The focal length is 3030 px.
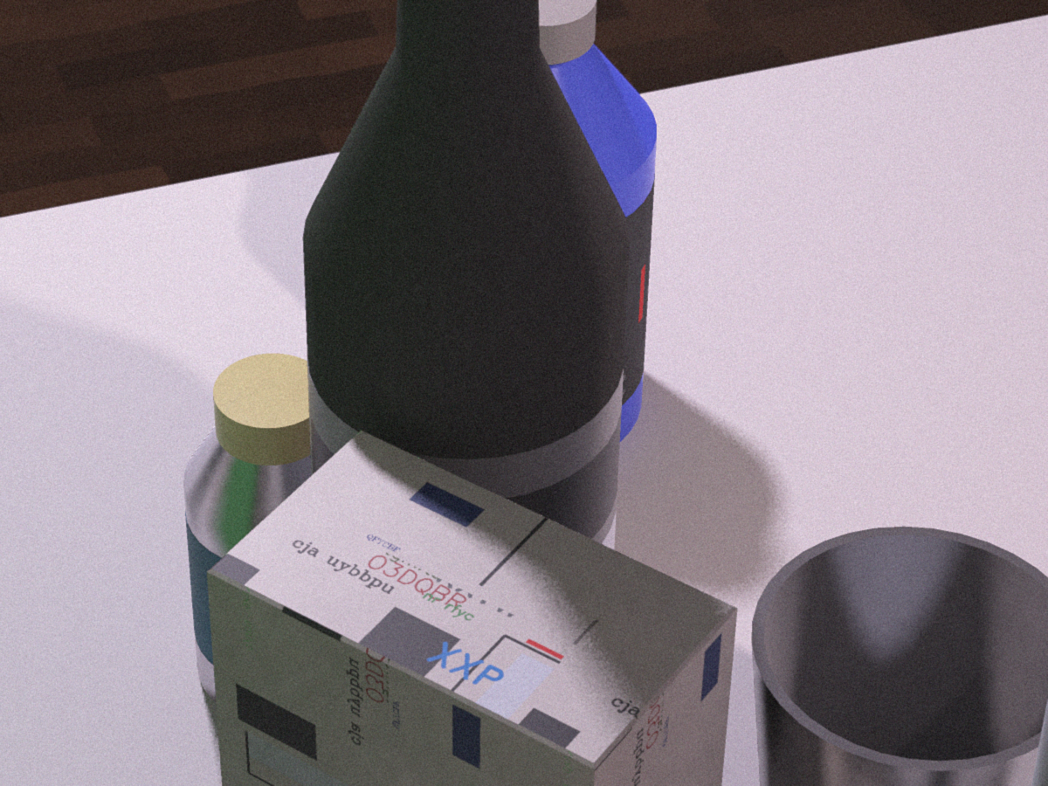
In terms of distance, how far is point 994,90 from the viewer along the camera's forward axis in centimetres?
107.5

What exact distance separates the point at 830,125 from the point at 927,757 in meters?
0.337

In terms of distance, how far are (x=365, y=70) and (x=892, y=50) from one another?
146.6cm

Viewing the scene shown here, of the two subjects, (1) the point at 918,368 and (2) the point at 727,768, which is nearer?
(2) the point at 727,768

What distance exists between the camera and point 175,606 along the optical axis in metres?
0.872

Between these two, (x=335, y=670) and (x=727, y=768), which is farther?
(x=727, y=768)

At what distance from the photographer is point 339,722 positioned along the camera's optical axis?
26.05 inches

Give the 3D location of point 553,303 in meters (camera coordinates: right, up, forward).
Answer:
(0.007, 0.020, 0.678)

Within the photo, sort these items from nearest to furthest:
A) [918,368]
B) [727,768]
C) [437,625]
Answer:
[437,625] → [727,768] → [918,368]

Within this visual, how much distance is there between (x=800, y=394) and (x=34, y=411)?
238 millimetres

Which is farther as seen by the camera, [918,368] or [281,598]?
[918,368]

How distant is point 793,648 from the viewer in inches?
29.23

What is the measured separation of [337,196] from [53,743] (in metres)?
0.220

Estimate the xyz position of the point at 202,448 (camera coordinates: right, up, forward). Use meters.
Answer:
(-0.086, -0.015, 0.805)

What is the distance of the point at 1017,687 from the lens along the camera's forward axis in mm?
745

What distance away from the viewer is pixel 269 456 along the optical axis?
78.5 cm

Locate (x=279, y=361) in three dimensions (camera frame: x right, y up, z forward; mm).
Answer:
(-65, 8, 799)

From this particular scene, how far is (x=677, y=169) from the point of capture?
1.036 m

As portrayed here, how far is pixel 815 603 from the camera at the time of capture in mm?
741

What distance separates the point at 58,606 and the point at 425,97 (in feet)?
0.885

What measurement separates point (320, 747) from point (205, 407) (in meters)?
0.282

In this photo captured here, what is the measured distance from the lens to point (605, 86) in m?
0.859

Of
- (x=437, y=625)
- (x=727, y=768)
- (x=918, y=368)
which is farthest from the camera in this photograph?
(x=918, y=368)
